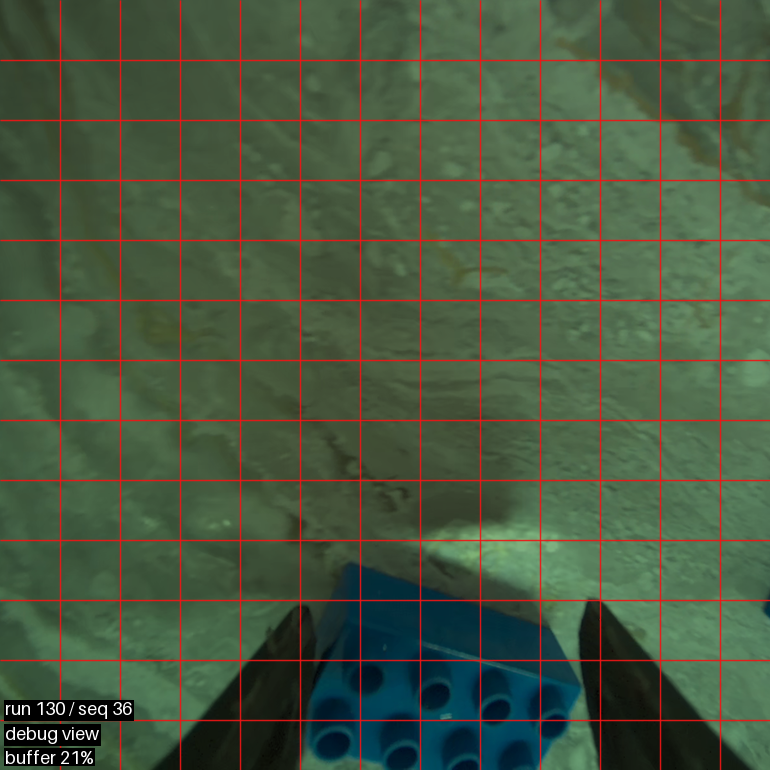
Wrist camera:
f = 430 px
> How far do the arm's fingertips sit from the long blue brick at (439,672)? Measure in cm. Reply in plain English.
From the end effector fingertips to the long blue brick at (439,672) it is 0.9 centimetres.
